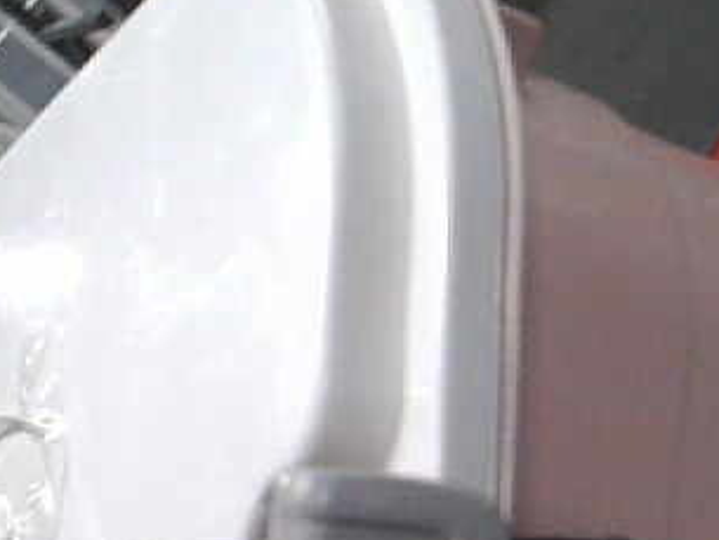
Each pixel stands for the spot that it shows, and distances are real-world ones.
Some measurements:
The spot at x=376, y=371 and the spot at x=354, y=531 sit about 2.9 centimetres from each other.
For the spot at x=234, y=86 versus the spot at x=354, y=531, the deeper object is the spot at x=234, y=86.
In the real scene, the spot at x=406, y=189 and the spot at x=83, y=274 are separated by 8.3 centimetres, point to point.
